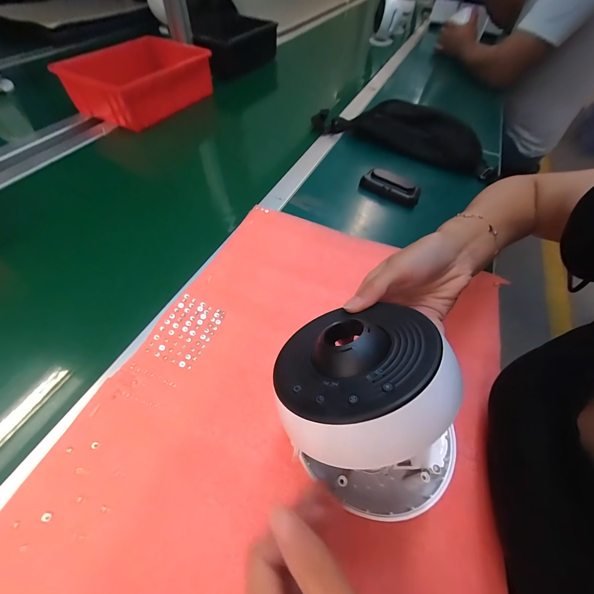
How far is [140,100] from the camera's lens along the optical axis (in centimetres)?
57.2

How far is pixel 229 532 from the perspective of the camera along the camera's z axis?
0.708 ft

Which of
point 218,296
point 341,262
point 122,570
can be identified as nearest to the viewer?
point 122,570

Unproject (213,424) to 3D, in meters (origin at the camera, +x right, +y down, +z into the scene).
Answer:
(-0.081, 0.124, 0.262)

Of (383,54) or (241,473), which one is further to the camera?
(383,54)

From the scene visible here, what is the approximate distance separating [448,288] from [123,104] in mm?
721

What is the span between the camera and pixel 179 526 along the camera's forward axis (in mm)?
216

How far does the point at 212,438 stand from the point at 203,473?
2.7 cm

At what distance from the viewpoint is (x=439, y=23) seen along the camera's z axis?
3.572ft

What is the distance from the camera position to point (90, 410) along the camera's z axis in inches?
9.90

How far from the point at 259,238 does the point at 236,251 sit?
1.67 inches

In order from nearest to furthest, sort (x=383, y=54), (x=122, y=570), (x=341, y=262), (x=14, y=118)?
(x=122, y=570), (x=341, y=262), (x=14, y=118), (x=383, y=54)

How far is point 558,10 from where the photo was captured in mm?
640

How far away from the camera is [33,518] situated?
0.213m

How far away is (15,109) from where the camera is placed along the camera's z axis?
71.9cm

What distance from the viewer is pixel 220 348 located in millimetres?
304

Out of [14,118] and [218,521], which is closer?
[218,521]

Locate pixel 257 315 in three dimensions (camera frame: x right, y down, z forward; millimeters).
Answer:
(-49, 23, 333)

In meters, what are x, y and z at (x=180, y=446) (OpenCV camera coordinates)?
(-0.108, 0.139, 0.249)

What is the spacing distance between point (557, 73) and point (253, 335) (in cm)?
113.7

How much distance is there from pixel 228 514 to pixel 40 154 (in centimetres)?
75.6

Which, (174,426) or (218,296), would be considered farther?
(218,296)

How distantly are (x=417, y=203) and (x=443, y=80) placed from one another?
58.8 centimetres
